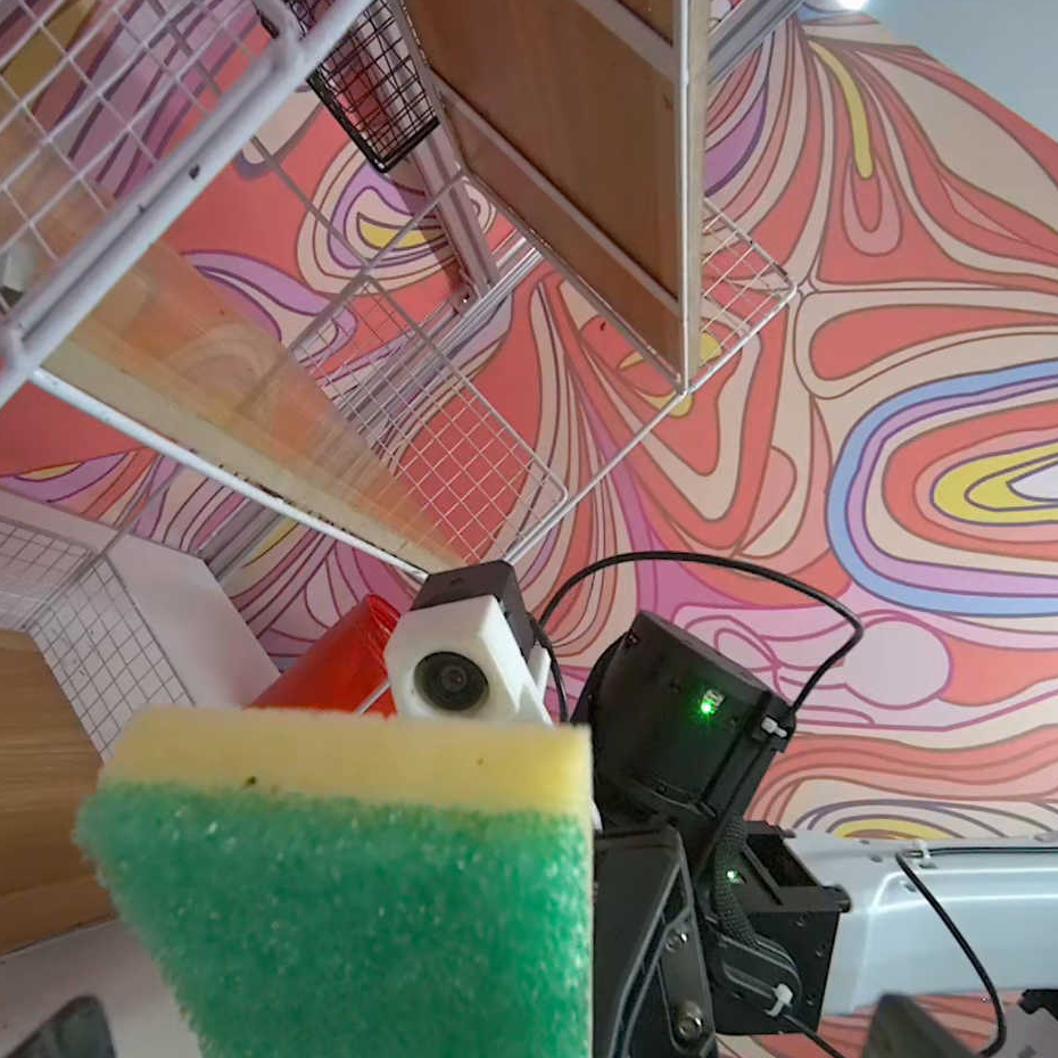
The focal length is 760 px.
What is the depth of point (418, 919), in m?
0.097
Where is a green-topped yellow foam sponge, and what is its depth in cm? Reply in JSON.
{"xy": [346, 869], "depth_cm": 9.4}
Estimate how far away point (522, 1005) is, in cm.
10.4
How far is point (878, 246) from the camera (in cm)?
76.1
